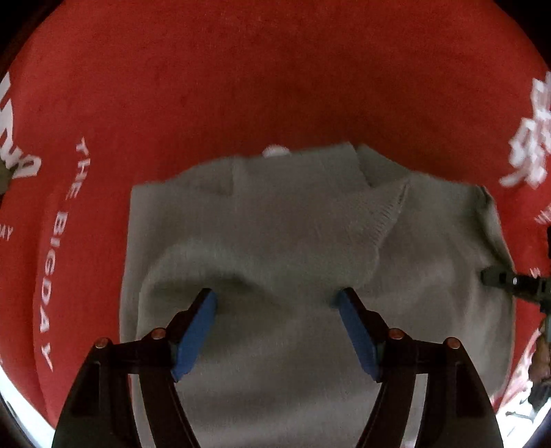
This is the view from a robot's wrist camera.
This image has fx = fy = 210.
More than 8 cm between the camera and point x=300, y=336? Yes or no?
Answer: Yes.
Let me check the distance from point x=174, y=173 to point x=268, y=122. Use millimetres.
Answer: 96 mm.
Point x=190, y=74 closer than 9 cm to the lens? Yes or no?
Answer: No.
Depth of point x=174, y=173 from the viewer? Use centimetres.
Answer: 17.1 cm.
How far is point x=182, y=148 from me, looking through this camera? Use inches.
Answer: 6.6 in.
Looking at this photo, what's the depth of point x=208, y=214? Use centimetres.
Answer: 14.3 cm.
